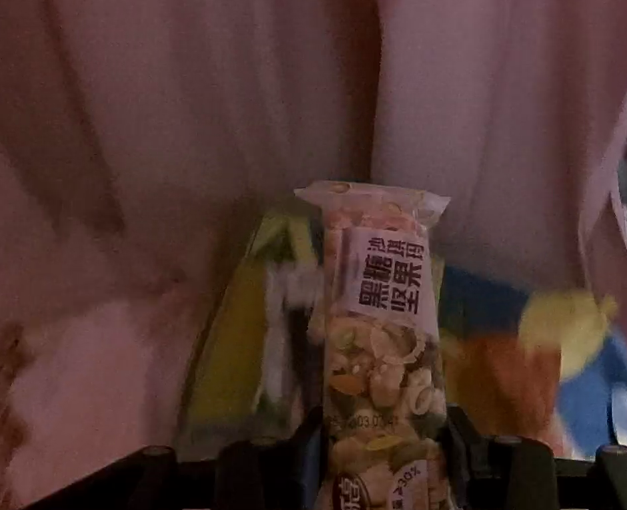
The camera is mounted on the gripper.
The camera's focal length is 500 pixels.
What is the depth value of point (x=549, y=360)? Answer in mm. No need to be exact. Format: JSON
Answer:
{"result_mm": 291}
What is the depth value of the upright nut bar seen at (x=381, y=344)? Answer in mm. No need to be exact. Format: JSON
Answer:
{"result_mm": 138}
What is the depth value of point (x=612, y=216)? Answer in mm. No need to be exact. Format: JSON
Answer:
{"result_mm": 439}
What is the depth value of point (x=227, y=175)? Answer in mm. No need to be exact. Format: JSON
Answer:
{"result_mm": 406}
